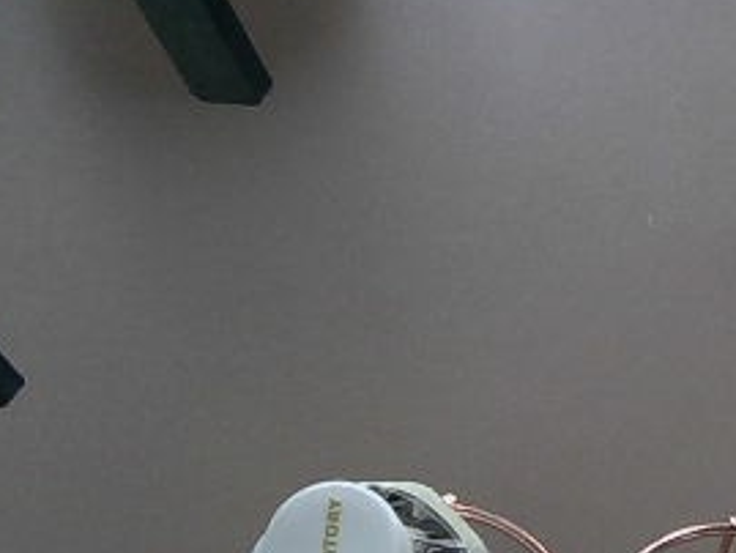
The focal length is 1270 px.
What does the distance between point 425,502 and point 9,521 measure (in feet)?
0.825

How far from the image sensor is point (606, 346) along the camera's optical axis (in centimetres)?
52.5

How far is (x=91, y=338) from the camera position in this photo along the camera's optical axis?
0.549m

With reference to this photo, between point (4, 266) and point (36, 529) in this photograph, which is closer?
point (36, 529)

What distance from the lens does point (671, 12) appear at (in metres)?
0.613

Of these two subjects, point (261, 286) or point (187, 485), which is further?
point (261, 286)

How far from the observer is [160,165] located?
59.1cm

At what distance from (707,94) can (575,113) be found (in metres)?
0.062

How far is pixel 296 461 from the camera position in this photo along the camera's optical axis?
511 mm

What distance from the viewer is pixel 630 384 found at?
51.5 cm

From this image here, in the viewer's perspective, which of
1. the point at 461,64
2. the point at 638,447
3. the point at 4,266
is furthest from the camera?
the point at 461,64

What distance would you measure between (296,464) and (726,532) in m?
0.172

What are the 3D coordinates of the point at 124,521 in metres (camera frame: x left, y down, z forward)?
(0.094, 0.096, 0.505)

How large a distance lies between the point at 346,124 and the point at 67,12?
14.8 centimetres

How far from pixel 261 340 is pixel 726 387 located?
0.638 ft

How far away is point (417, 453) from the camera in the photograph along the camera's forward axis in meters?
0.509

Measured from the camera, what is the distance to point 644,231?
21.76 inches

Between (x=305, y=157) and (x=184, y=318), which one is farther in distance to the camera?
(x=305, y=157)

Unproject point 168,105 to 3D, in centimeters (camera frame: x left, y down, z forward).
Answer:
(8.9, -7.7, 60.8)

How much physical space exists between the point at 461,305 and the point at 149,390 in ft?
0.435

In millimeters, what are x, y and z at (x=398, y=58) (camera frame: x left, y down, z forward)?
(-15, -101, 611)

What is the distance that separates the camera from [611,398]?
51.2 centimetres

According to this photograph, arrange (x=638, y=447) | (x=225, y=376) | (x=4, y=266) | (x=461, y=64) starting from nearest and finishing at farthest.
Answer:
1. (x=638, y=447)
2. (x=225, y=376)
3. (x=4, y=266)
4. (x=461, y=64)
